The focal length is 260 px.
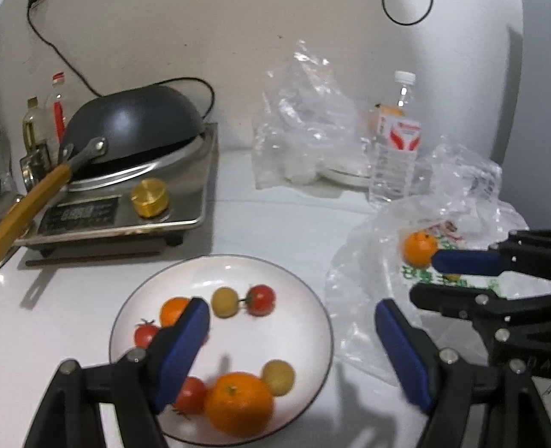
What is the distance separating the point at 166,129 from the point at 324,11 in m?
0.48

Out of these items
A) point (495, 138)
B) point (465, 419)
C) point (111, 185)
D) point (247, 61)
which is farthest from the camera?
point (495, 138)

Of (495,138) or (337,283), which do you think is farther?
(495,138)

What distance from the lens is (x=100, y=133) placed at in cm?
31.3

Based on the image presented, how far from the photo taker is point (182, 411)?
0.438 feet

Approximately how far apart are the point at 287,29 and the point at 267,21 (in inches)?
2.07

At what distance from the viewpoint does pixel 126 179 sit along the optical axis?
30.1cm

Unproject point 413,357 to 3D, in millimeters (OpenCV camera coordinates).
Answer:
(45, 44, 70)

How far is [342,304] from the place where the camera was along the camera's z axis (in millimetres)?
223

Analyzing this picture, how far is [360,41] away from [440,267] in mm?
635

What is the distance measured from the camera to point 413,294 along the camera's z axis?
0.14 meters

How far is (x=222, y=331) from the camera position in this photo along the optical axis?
0.682ft

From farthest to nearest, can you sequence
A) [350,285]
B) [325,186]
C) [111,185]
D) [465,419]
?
[325,186] > [111,185] > [350,285] > [465,419]

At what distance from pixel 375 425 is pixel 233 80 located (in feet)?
2.22

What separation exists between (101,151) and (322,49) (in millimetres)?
542

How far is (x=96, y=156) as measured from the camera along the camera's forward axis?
307 millimetres

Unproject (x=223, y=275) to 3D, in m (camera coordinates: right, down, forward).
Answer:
(-0.051, 0.049, 0.248)

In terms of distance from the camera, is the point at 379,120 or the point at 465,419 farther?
the point at 379,120

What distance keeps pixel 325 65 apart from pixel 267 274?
29.1cm

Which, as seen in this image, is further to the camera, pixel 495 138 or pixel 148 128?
pixel 495 138

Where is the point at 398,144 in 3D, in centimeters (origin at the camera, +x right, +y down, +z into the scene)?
(17.5, -11.6, 33.6)

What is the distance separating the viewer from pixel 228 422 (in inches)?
4.54

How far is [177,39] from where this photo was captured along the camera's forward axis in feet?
1.59
